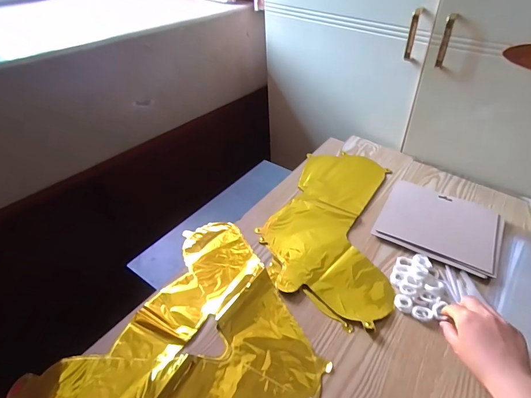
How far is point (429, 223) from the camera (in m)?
0.61
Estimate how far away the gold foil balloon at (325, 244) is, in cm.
63.3
